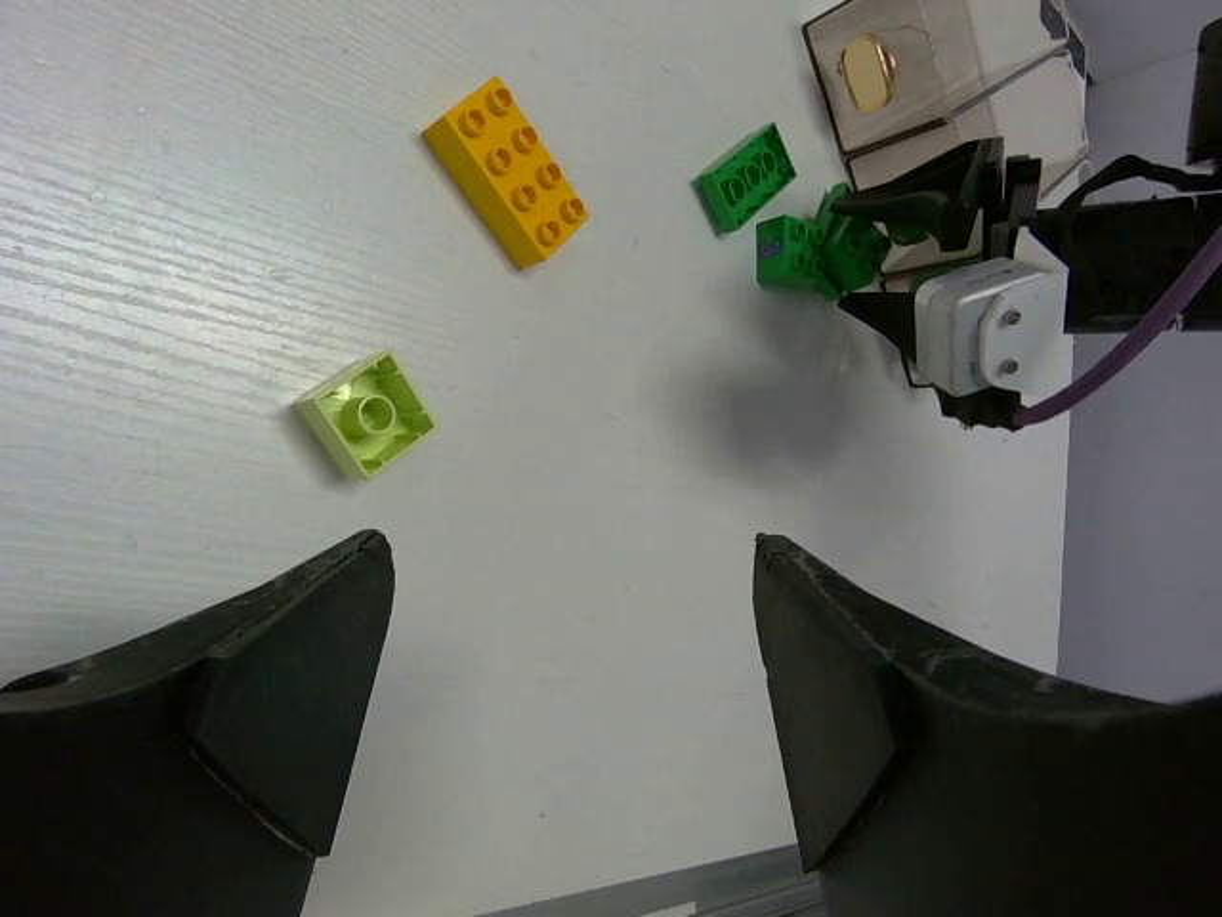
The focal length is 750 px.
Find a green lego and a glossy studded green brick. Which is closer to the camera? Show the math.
Green lego: at (367, 415), depth ≈ 25.4 cm
Glossy studded green brick: at (787, 243), depth ≈ 39.0 cm
Comparison: 25.4 < 39.0
Answer: green lego
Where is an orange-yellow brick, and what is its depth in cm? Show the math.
Location: (485, 142)
Edge pixels: (459, 105), (562, 245)
Span in pixels = √((562 − 459)² + (245 − 105)²) = 174 px
Physical span ≈ 6.2 cm
Depth = focal length × physical span ÷ span in pixels = 750 × 6.2 ÷ 174 = 26.7 cm
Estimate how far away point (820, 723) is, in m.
0.104
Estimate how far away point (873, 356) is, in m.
0.475
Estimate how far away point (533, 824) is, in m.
0.311
